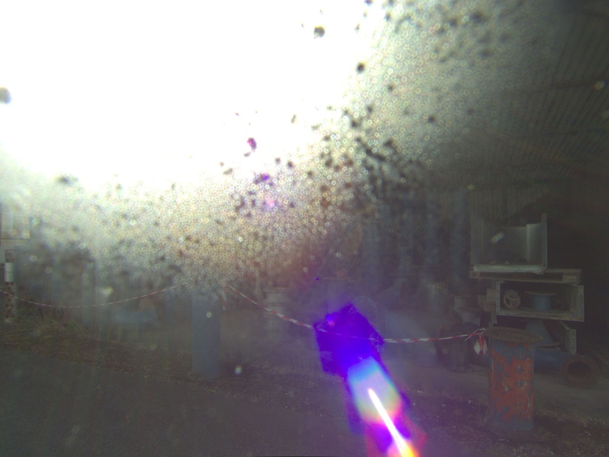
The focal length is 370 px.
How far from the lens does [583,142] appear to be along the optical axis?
11742 mm

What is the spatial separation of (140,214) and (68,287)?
332 cm

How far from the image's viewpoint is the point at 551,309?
15.2ft

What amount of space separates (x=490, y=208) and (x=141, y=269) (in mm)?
14787

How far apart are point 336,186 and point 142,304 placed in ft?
40.5

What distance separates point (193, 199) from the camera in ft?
76.2

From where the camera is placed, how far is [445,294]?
6.40 m

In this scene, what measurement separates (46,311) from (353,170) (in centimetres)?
1194

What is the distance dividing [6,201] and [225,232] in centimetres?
881

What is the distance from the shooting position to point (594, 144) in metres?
11.9

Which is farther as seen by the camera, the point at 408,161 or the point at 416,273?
the point at 408,161

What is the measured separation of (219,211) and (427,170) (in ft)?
41.1

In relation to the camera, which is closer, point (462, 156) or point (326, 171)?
point (462, 156)

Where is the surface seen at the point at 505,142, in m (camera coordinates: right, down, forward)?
(6.37, -2.63, 12.11)

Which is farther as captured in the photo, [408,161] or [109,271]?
[408,161]

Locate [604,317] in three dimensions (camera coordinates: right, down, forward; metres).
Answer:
(4.07, 1.16, 5.17)

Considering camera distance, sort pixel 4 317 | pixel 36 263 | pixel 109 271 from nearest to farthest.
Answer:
pixel 109 271, pixel 4 317, pixel 36 263

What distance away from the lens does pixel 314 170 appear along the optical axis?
15.9m

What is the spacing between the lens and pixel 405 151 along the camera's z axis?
1323cm

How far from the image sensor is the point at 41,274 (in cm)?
879

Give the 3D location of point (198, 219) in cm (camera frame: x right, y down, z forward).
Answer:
(-465, -36, 1624)

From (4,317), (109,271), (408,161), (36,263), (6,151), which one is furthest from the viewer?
(6,151)

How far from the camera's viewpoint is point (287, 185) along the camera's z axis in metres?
18.6
